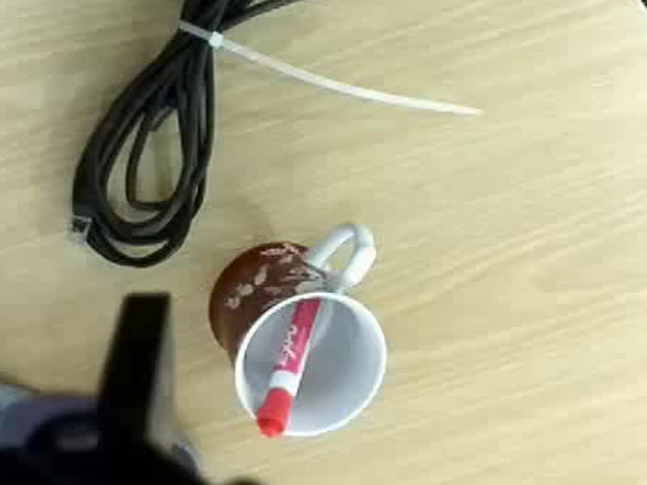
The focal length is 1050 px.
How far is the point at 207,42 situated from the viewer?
0.59 m

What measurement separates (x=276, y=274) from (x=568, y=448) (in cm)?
31.1

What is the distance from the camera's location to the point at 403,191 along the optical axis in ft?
2.32

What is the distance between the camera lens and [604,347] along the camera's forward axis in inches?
31.40

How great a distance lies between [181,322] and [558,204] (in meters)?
0.27

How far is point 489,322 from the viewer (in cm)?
76.1

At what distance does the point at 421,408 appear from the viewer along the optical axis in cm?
77.1

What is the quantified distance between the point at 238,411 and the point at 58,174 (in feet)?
0.69

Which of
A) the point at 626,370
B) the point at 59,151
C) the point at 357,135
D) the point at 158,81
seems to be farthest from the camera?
the point at 626,370

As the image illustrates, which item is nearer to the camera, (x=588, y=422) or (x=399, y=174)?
(x=399, y=174)

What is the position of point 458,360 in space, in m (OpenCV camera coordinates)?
(0.096, 0.085, 0.766)

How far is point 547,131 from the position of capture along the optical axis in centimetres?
72.0

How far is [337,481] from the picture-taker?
77.3cm

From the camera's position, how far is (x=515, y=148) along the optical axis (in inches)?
28.27

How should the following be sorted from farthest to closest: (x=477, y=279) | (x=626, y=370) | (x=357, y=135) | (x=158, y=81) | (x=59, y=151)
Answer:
(x=626, y=370) → (x=477, y=279) → (x=357, y=135) → (x=59, y=151) → (x=158, y=81)

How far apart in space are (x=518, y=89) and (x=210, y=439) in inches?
12.48

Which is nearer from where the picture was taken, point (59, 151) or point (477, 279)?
point (59, 151)

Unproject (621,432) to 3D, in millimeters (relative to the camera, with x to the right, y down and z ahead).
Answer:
(227, 146, 829)

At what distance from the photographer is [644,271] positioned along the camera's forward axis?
2.570 feet

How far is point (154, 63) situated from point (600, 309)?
384 millimetres

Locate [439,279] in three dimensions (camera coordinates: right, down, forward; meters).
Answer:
(0.080, 0.025, 0.737)

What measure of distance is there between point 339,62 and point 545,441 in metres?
0.34

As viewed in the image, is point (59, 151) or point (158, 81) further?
point (59, 151)
